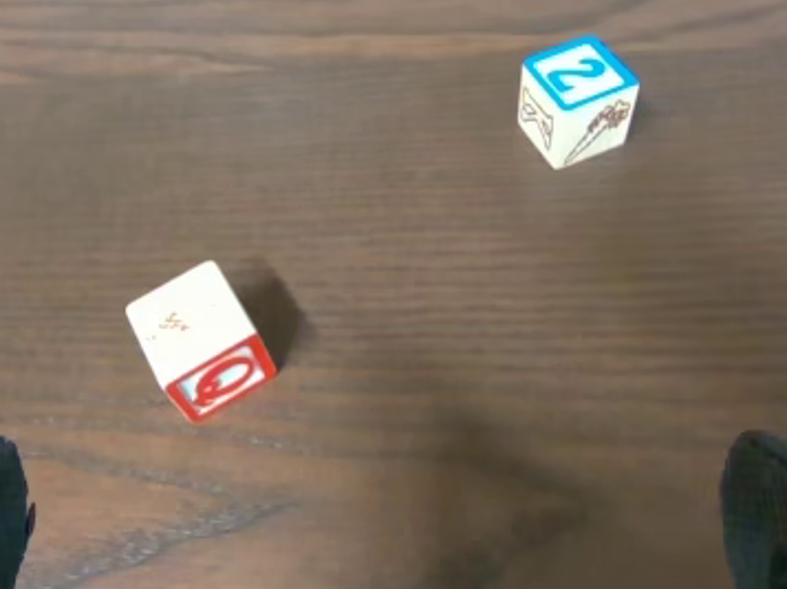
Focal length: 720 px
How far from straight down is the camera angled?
30°.
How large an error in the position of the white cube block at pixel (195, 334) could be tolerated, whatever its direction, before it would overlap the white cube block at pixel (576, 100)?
5 inches.
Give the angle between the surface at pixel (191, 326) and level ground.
1°.
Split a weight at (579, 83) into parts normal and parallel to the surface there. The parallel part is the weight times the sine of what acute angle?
1°.
